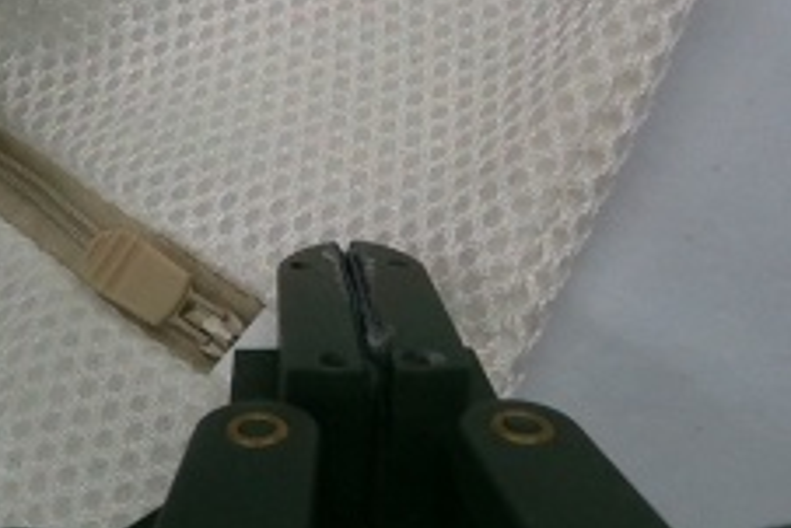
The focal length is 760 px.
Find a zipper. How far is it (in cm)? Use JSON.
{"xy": [145, 274], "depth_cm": 10.6}
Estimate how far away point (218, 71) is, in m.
0.124
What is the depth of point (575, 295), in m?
0.105
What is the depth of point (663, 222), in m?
0.115
